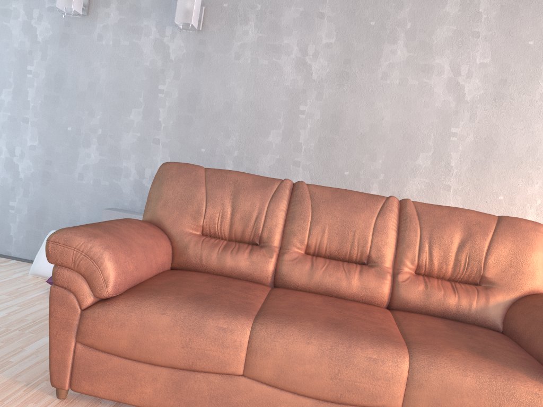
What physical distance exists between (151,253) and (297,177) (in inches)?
59.3

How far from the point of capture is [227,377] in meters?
1.69

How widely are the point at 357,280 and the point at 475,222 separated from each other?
0.67 m

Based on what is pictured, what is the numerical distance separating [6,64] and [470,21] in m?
3.41

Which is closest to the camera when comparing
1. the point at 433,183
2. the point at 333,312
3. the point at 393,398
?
the point at 393,398

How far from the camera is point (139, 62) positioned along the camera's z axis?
11.4 ft

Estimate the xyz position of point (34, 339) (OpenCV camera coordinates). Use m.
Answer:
(-1.15, 0.66, 2.28)

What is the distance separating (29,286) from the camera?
3.06m

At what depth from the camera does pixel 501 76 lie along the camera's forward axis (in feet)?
10.4

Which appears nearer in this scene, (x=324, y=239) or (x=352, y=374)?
(x=352, y=374)

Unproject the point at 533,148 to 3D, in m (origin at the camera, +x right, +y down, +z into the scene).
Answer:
(1.76, -0.37, 3.16)

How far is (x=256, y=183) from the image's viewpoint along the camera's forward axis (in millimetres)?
2460

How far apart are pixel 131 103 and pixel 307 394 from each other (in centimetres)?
260

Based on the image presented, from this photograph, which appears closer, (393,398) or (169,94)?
(393,398)

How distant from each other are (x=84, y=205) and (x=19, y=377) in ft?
6.06

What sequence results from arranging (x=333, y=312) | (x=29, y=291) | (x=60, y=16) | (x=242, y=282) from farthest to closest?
(x=60, y=16) > (x=29, y=291) > (x=242, y=282) > (x=333, y=312)

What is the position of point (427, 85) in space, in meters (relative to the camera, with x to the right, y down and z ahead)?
(1.07, -0.81, 3.23)

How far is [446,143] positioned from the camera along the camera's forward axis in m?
3.23

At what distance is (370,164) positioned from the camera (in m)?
3.30

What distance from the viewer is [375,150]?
3.29m

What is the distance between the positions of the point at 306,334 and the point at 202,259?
785 millimetres

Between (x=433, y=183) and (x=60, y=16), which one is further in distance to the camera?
(x=60, y=16)

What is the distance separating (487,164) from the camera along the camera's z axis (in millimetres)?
3199
